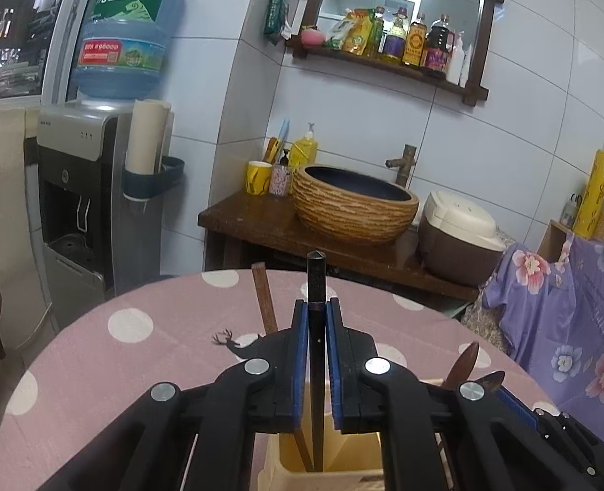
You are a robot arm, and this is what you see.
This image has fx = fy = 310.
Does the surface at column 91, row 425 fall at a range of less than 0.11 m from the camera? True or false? false
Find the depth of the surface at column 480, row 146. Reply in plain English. About 0.977 m.
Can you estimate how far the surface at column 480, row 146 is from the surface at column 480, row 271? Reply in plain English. 0.585 m
